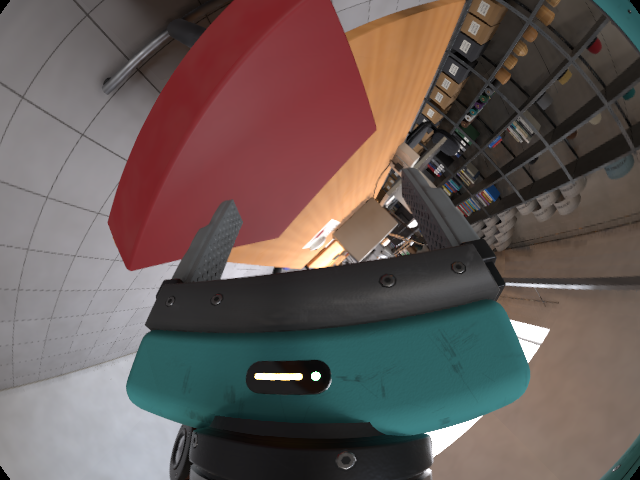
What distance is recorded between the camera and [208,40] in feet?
0.380

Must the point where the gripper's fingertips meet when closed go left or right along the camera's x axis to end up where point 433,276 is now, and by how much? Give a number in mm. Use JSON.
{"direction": "right", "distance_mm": 32}

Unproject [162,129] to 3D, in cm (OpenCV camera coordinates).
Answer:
(-11.8, -8.2, 13.5)

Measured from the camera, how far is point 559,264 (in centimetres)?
225.1

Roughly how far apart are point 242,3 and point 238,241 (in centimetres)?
29.1

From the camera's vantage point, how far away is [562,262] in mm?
2204

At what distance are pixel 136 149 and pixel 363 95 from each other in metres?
0.253

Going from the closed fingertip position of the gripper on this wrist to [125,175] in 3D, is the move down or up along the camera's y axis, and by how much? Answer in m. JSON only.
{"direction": "up", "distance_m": 0.030}

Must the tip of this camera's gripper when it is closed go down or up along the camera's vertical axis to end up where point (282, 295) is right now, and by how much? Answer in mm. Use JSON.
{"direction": "down", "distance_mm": 44}

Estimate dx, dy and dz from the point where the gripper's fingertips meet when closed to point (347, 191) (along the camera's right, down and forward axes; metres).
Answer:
(0.112, -0.164, 0.773)

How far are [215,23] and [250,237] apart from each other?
28.9 centimetres

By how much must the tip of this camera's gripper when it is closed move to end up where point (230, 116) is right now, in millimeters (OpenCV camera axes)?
(-61, -58, -7)

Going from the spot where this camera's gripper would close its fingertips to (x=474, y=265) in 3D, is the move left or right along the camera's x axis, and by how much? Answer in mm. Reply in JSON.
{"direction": "right", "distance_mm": 46}

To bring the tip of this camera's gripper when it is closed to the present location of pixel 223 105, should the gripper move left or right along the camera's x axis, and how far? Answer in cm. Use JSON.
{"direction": "left", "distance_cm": 6.2}

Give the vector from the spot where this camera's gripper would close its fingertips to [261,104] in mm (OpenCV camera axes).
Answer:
(-42, -74, 5)

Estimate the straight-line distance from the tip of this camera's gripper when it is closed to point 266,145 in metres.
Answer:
0.093

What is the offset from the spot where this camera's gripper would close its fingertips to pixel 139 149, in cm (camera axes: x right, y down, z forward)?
(-15.0, -4.7, -0.2)

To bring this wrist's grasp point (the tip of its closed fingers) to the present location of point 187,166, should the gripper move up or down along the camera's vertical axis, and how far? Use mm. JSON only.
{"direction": "up", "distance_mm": 25}

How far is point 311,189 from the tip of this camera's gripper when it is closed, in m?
0.244

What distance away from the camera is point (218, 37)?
0.370 ft
